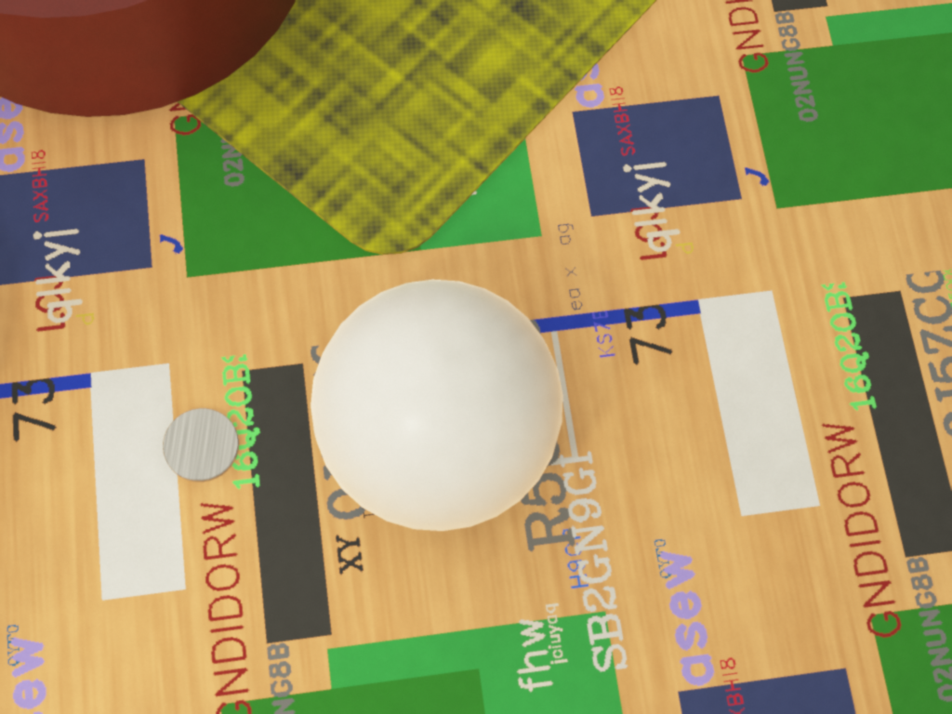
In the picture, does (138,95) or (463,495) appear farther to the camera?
(138,95)

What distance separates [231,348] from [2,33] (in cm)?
9.5

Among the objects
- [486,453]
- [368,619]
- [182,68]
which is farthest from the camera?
[182,68]

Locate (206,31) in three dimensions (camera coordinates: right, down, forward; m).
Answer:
(-0.069, -0.084, 0.378)

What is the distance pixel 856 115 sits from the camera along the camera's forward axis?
0.405 meters

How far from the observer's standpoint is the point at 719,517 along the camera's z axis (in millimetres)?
365

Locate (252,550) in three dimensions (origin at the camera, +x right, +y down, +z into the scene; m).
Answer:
(-0.054, 0.047, 0.359)

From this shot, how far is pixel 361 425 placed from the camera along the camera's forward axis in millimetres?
318

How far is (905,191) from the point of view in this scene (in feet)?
1.303

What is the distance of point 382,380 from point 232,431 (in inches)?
2.62

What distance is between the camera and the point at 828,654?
0.354 meters

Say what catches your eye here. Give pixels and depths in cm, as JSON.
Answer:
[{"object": "ball", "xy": [437, 405], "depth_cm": 31.3}]

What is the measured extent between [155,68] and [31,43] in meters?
0.032

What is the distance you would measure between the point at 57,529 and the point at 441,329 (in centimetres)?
11.4

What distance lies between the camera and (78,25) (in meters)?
0.356

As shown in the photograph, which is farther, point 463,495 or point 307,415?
point 307,415

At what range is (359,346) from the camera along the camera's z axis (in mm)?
323

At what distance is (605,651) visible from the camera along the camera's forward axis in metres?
0.353
